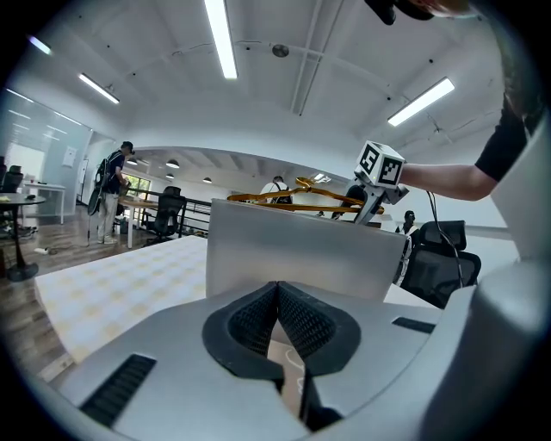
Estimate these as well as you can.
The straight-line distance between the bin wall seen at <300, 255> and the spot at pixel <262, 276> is 7.1 centimetres.
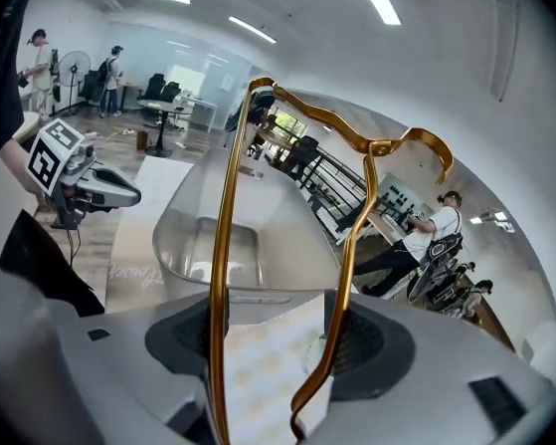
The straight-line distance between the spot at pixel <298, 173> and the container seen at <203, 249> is 280.3 centimetres.
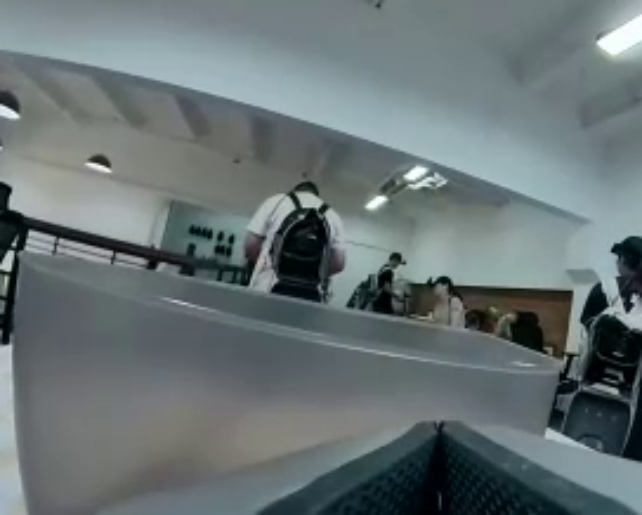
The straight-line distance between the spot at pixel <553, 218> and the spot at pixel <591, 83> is 186.3 centimetres.
